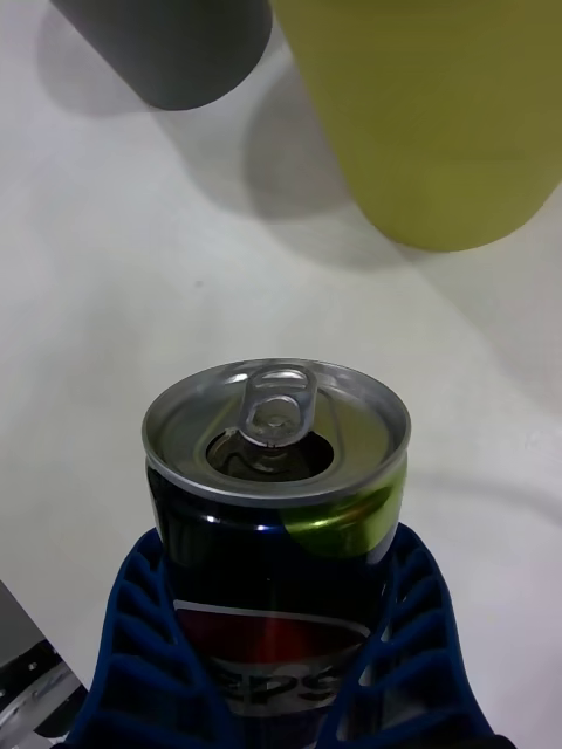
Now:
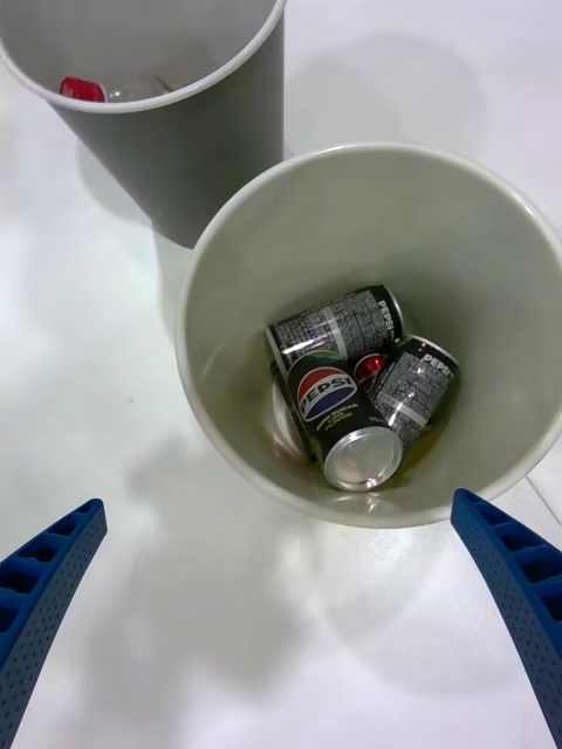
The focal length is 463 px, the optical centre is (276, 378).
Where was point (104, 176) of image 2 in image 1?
[76, 93]
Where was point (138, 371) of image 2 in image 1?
[193, 254]
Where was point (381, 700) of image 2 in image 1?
out of view
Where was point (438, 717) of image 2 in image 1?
out of view
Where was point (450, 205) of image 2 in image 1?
out of view
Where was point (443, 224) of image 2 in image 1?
out of view
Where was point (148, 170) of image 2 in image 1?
out of view
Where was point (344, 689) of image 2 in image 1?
out of view
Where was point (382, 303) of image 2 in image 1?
out of view
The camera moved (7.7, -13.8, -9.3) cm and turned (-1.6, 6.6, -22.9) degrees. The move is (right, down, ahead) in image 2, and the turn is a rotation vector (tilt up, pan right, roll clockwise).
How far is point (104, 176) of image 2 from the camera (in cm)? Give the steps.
Match in image 1: (76, 93)
Lens distortion: too large to triangulate
Depth by eye ≈ 53.4 cm
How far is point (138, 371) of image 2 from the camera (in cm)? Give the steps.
Match in image 1: (193, 254)
Lens distortion: small
Corrected for the turn = (193, 254) rotated by (1.6, -6.6, 22.9) degrees = (197, 204)
Parallax in y = 204 − 371 = -167 px
Pixels from centre = 204 − 378 = -174 px
Depth = (focal length × move down − pixels from centre × move ahead) ÷ parallax = (463 × (-13.8) − (-174) × (-9.3)) ÷ (-167) = (-6389.4 − 1618.2) ÷ (-167) = -8007.6 ÷ (-167) = 47.9 cm
